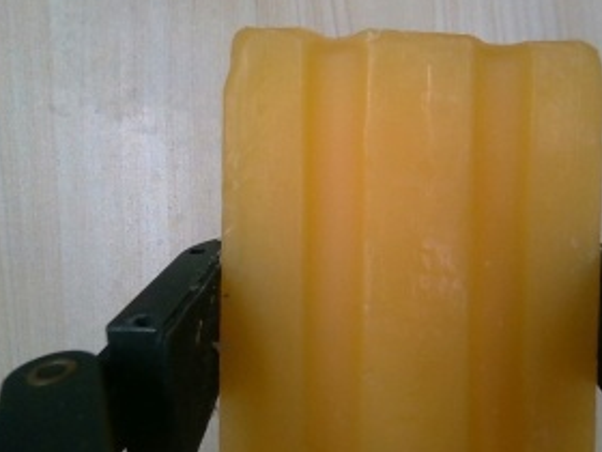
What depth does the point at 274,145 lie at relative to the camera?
83mm

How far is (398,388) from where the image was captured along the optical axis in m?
0.08

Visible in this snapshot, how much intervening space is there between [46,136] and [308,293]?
162 millimetres

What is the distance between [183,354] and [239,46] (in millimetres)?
53

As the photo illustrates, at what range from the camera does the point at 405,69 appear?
7.9 cm

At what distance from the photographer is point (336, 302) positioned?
8.0 cm

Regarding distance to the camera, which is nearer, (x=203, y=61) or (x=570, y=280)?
(x=570, y=280)

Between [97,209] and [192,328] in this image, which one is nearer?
[192,328]

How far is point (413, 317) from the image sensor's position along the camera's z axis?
0.256 feet

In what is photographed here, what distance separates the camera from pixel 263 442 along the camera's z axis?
8.3cm

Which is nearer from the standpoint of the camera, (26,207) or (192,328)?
(192,328)

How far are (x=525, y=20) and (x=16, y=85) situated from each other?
0.700 ft

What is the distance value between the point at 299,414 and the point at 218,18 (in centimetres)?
17.1

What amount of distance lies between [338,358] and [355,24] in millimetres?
160

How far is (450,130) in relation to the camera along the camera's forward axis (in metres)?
0.08

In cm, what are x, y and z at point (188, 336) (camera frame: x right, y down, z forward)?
(-1.7, 1.7, 7.4)

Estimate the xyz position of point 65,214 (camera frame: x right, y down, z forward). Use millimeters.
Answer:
(-91, -5, 196)

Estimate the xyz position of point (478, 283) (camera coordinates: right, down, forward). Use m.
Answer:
(0.031, 0.010, 0.078)

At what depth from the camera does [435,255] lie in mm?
78

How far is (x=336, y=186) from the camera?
0.08m

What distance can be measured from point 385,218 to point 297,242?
1.6cm
